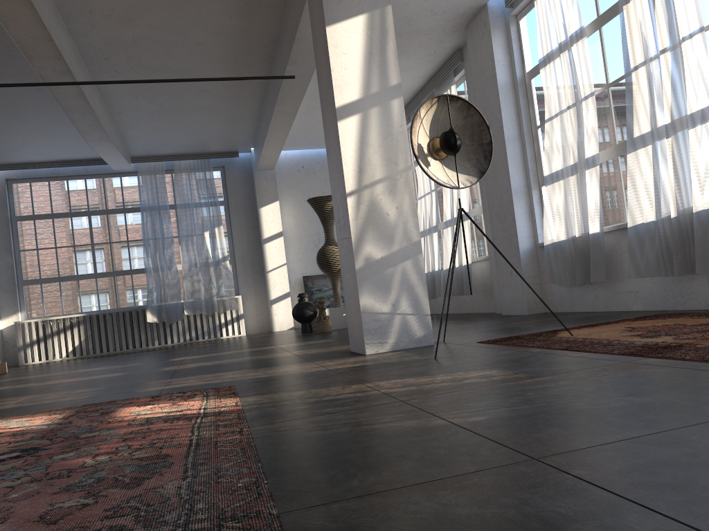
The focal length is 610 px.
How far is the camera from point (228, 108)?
10439mm

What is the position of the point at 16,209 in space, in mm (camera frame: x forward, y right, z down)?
(12306, -7300, -1388)

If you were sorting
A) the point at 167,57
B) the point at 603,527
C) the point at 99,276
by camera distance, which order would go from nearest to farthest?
the point at 603,527, the point at 167,57, the point at 99,276

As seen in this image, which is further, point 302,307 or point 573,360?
point 302,307

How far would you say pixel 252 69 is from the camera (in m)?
8.91

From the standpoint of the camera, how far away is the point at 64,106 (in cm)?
812

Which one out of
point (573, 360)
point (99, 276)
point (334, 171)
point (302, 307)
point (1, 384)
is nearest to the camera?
point (573, 360)

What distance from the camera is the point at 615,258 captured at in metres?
6.24

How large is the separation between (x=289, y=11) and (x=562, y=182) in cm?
368

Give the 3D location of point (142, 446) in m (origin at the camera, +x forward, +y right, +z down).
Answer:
(2.24, -0.87, 0.61)

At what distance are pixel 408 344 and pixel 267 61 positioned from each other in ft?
18.0

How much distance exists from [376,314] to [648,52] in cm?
336

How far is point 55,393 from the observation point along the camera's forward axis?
4.97 meters

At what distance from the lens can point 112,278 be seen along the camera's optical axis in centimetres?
1270

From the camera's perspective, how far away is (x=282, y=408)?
274 centimetres

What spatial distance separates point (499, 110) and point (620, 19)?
7.11ft

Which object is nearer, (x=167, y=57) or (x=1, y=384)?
(x=1, y=384)

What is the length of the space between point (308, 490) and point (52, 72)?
726 cm

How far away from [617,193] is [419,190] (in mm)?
5572

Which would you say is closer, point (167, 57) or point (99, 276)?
point (167, 57)

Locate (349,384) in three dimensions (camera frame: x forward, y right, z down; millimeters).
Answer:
(3267, -166, 565)

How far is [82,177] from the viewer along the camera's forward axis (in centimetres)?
1267

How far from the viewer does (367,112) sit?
505 centimetres
